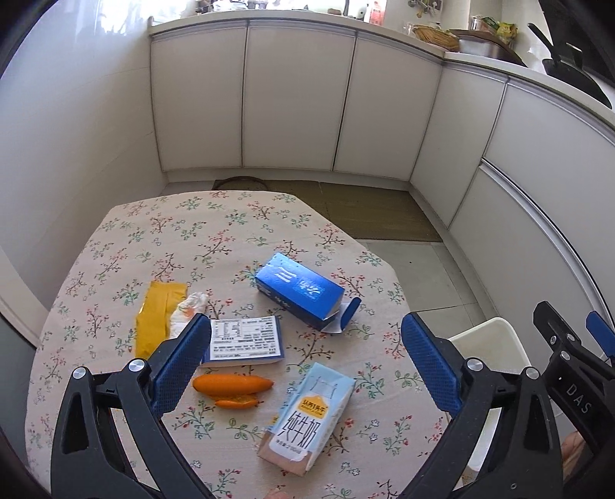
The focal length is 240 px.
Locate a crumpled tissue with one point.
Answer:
[188, 311]

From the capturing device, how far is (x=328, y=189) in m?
1.061

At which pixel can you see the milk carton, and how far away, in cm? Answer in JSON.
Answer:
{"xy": [308, 418], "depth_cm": 18.4}

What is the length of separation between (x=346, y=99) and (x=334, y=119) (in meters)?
0.097

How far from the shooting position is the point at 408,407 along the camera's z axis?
219mm

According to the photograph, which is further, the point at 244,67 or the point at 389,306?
the point at 244,67

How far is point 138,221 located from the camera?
38.3 cm

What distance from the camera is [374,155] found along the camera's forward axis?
98.0cm

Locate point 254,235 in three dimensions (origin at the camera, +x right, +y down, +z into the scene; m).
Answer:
(-0.090, -0.027, 0.396)

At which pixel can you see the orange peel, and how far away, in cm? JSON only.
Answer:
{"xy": [233, 386], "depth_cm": 20.8}

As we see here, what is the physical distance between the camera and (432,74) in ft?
2.268

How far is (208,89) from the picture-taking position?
696 millimetres

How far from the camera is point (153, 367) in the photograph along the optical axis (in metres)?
0.063

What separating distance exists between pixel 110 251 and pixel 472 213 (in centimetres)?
100.7

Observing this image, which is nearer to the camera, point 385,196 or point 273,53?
point 273,53

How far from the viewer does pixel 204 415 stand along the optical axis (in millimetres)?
193

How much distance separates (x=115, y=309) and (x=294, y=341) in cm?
27.0

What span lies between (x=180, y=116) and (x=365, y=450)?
3.665 ft

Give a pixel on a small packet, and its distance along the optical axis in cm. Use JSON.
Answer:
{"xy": [244, 340], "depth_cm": 25.1}

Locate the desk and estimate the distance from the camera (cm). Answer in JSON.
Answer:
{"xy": [238, 230], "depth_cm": 39.8}

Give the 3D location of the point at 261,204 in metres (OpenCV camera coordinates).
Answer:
(-0.090, -0.092, 0.459)

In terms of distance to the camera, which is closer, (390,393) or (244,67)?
(390,393)
